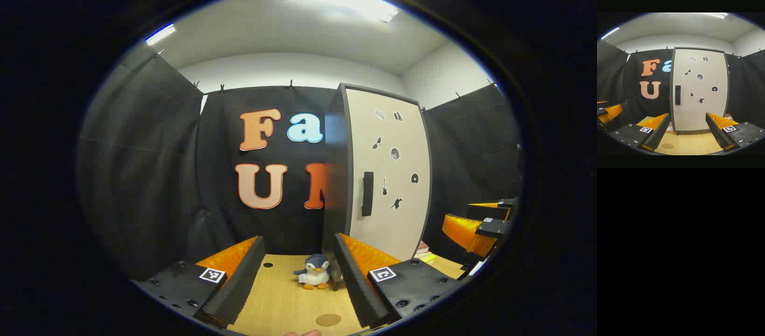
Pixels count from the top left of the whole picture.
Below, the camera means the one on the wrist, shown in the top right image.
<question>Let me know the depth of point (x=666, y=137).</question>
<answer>49.1 cm</answer>
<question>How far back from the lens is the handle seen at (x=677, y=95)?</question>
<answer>46.0 cm</answer>
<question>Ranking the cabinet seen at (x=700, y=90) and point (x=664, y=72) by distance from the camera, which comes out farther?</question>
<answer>point (x=664, y=72)</answer>
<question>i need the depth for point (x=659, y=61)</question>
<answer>99.9 cm</answer>
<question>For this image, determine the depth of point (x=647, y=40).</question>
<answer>116.9 cm</answer>
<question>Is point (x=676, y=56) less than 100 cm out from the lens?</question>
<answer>yes</answer>
